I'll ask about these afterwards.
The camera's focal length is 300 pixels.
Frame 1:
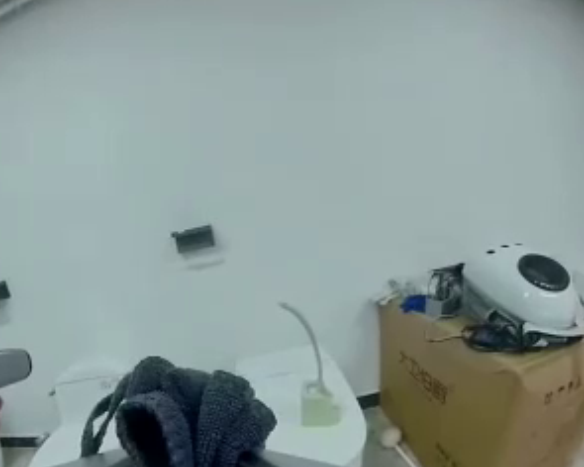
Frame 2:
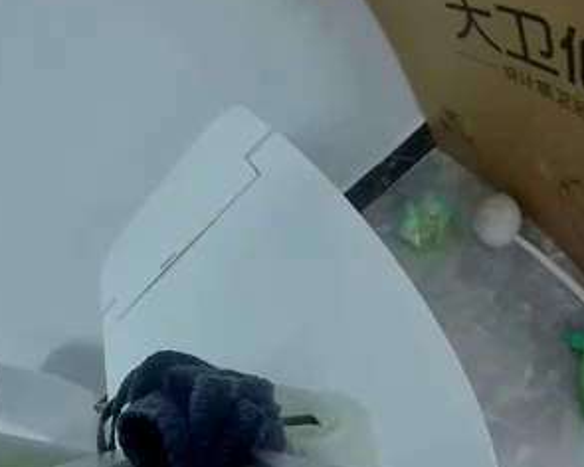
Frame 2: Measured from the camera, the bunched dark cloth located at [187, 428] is 7.6 centimeters away.
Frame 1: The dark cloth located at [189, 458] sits 7.1 centimeters from the camera.
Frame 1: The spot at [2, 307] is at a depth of 106.8 centimeters.
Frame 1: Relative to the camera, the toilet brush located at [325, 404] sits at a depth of 84.0 centimeters.
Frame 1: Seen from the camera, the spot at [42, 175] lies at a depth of 113.3 centimeters.
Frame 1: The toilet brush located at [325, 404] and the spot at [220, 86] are 135.1 centimeters apart.
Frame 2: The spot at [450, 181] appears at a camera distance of 78.3 centimeters.
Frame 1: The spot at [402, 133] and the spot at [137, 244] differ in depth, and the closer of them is the spot at [137, 244].
